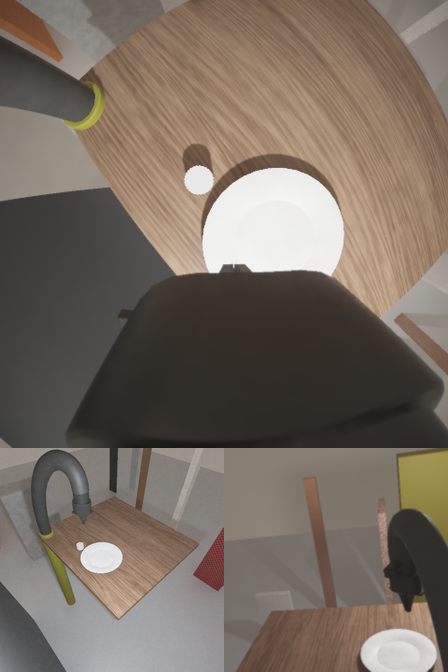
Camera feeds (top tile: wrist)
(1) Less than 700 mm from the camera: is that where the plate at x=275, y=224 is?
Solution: Yes.
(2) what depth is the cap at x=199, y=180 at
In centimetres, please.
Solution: Looks like 31.4 cm.
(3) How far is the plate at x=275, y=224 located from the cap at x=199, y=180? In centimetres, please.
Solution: Straight line: 13.7 cm.
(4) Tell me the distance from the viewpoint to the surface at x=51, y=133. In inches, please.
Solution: Somewhere near 46.7 in.
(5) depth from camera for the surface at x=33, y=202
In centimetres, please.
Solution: Its depth is about 51.3 cm.
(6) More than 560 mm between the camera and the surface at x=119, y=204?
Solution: Yes.
